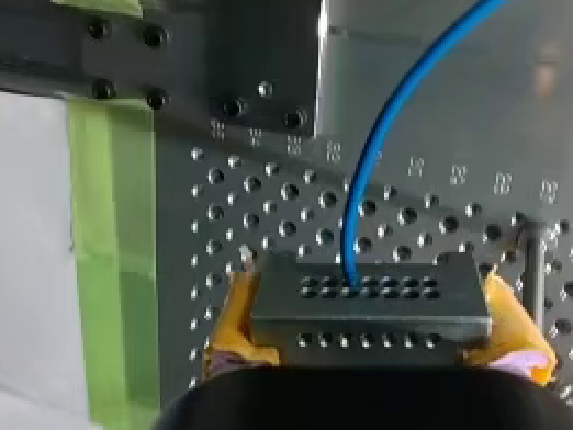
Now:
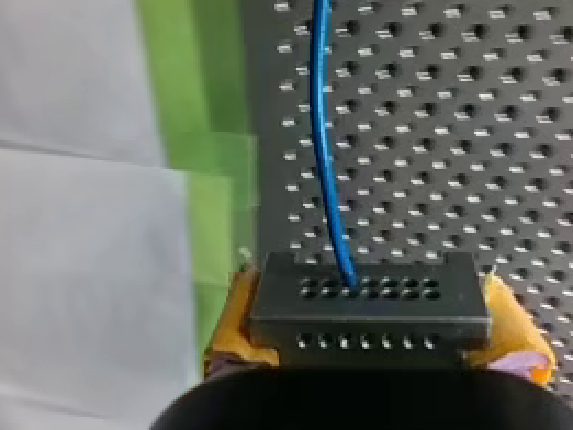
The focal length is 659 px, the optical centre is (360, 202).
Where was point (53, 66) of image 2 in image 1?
[14, 326]
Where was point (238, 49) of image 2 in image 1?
[159, 346]
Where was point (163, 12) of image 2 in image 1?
[104, 307]
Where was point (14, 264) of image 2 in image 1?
out of view
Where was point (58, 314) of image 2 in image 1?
out of view
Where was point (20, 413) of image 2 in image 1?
out of view
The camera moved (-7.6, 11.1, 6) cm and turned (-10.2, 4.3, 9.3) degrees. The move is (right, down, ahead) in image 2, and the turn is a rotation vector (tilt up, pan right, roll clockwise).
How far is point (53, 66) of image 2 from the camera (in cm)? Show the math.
In image 1: (14, 326)
Lens distortion: small
Without the rotation = (14, 326) rotated by (10.2, -4.3, -9.3) degrees = (-26, 269)
Shift in y = 269 − 66 = 203 px
Pixels from centre = 269 − 202 = 67 px
Depth = (focal length × move down − pixels from centre × move ahead) ÷ shift = (659 × 11.1 − 67 × 6) ÷ 203 = (7314.9 − 402) ÷ 203 = 6912.9 ÷ 203 = 34.1 cm
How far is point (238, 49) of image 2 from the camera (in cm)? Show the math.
In image 1: (159, 346)
Lens distortion: small
Without the rotation = (159, 346) rotated by (10.2, -4.3, -9.3) degrees = (127, 263)
Shift in y = 263 − 49 = 214 px
Pixels from centre = 263 − 202 = 61 px
Depth = (focal length × move down − pixels from centre × move ahead) ÷ shift = (659 × 11.1 − 61 × 6) ÷ 214 = (7314.9 − 366) ÷ 214 = 6948.9 ÷ 214 = 32.5 cm
